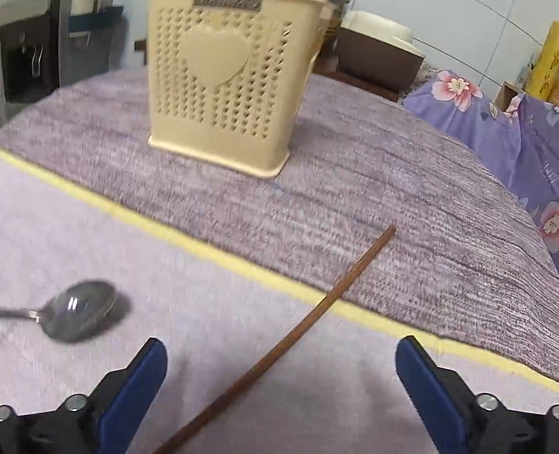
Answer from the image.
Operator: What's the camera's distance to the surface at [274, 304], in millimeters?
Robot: 168
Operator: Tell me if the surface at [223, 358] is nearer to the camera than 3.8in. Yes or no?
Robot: No.
